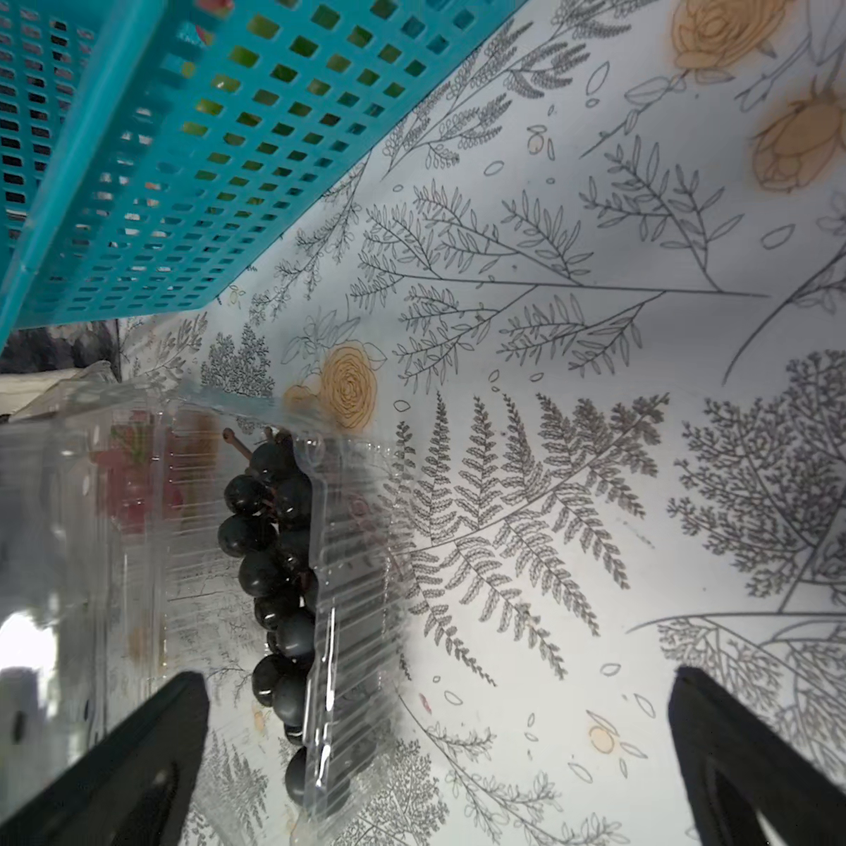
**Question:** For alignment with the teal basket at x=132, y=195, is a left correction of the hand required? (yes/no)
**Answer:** yes

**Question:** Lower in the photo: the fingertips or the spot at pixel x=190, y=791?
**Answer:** the spot at pixel x=190, y=791

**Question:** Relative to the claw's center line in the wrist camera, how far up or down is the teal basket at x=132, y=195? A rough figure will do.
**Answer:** up by 81 mm

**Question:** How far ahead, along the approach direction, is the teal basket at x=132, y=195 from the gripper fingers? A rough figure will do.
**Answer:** 129 mm

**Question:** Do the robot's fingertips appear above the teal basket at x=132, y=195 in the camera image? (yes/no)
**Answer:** no

